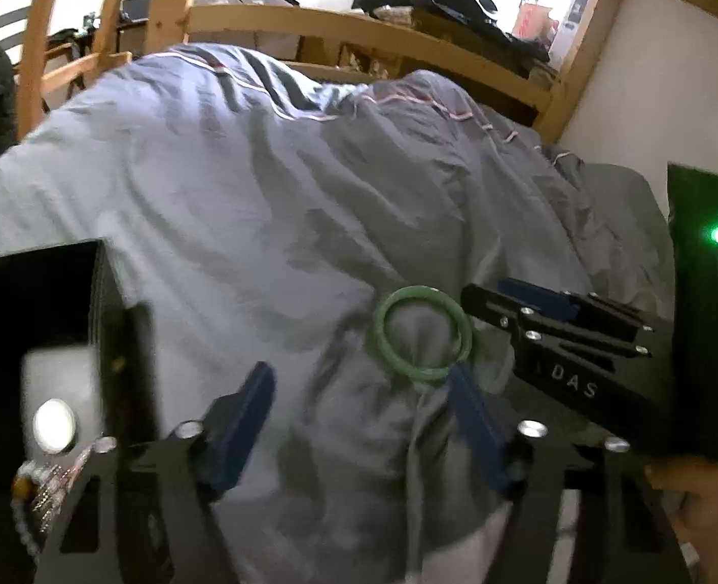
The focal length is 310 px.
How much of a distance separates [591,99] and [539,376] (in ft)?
3.452

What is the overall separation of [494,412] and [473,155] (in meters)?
0.396

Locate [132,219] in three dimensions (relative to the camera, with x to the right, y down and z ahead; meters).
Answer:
(-0.173, -0.055, 0.189)

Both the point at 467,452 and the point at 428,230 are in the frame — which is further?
the point at 428,230

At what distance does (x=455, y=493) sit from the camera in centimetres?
14.0

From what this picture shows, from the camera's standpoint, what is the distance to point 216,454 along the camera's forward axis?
6.8cm

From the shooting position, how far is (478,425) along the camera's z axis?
0.080 meters

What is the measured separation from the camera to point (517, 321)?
131 mm

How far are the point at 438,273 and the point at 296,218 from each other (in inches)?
4.83

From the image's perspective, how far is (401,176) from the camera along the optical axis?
29.4 centimetres

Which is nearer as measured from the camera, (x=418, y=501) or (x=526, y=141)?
(x=418, y=501)

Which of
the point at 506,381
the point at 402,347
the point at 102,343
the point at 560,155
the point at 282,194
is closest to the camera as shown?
the point at 102,343

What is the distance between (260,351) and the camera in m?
0.167

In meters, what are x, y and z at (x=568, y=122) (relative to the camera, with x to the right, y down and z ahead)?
(0.680, -0.557, 0.742)

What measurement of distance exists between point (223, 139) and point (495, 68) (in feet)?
2.433

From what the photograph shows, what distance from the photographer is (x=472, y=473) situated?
0.143 m

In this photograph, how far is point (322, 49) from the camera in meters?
1.328

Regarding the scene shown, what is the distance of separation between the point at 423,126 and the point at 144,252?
339 mm

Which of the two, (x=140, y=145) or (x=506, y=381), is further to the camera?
(x=140, y=145)

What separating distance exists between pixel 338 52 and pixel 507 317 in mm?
1889

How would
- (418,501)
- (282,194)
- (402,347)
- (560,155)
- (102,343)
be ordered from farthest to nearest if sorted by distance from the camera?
(560,155) → (282,194) → (402,347) → (418,501) → (102,343)

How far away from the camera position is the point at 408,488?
0.144 metres

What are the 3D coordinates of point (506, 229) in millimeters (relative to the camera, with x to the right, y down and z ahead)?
(147, -62, 285)
